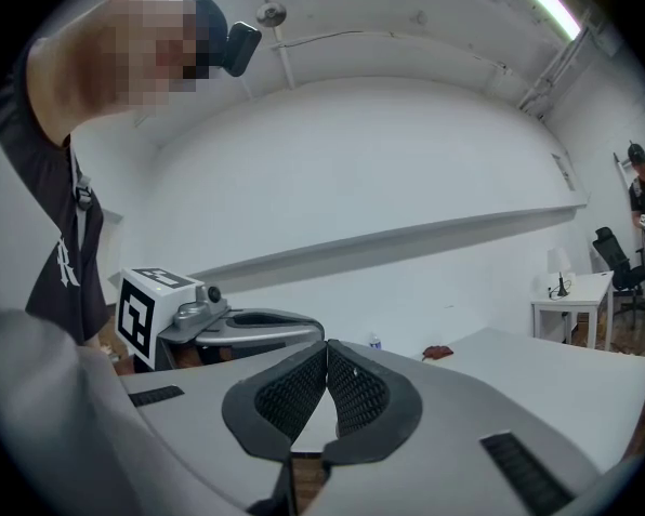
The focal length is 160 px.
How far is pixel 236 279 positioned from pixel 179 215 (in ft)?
2.02

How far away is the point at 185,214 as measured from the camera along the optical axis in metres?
0.86

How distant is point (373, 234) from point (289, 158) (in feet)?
2.07

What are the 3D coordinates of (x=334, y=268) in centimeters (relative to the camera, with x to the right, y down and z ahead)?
(6.6, 5.7, 86.0)

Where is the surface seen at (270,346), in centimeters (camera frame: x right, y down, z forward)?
(-4.2, 7.1, 11.7)

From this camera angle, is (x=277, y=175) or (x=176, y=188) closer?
(x=277, y=175)

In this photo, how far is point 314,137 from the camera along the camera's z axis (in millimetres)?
857

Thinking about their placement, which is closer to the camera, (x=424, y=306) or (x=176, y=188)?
(x=424, y=306)

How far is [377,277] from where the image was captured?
0.84 meters

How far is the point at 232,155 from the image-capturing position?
0.90 m

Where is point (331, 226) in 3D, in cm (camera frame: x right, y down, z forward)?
(4.2, -14.4, 73.9)

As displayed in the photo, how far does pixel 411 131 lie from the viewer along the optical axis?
33.21 inches

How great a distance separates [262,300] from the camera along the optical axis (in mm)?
860

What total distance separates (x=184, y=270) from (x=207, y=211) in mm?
376

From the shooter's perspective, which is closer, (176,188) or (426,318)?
(426,318)

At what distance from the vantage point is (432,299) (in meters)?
0.81

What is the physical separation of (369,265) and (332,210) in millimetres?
349

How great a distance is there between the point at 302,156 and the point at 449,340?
1.37 metres

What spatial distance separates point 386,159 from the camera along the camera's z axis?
2.625 ft

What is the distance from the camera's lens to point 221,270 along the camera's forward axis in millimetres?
839

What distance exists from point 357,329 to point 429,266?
536mm
